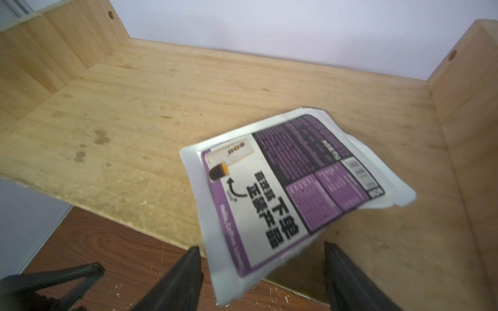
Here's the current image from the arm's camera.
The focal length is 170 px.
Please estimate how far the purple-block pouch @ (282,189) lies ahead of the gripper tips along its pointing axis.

0.8 inches

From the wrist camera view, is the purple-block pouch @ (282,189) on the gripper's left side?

no

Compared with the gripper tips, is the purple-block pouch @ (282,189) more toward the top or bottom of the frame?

top

